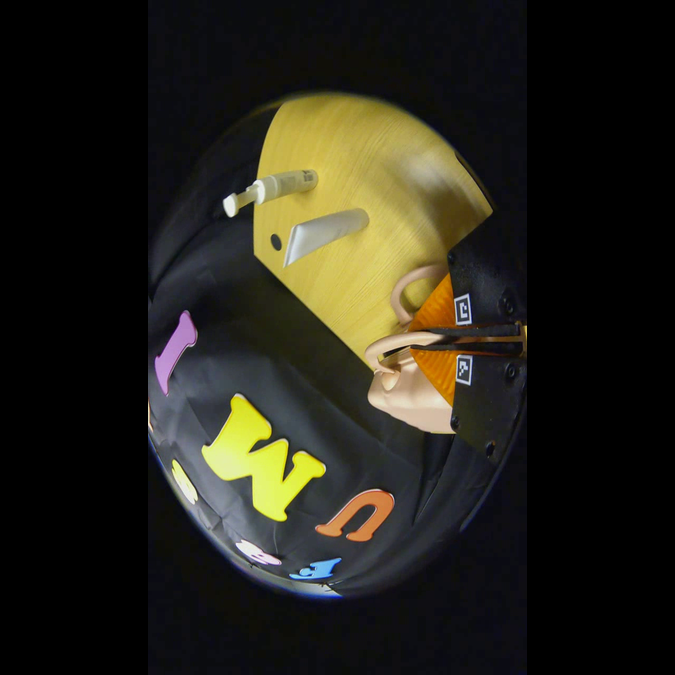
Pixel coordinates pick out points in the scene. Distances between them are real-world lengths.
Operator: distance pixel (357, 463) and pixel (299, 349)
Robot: 40.0 cm
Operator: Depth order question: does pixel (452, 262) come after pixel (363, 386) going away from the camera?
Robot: no
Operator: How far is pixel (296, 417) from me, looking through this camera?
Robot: 38.4 cm
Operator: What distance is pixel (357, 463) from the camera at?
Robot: 40.2 cm
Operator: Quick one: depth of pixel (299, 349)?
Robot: 44.8 cm
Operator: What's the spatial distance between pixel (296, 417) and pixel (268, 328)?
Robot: 25.6 cm
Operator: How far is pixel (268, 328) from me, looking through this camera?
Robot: 43.0 cm
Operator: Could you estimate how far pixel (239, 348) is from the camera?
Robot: 37.6 cm
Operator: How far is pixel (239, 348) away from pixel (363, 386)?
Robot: 43.0 cm
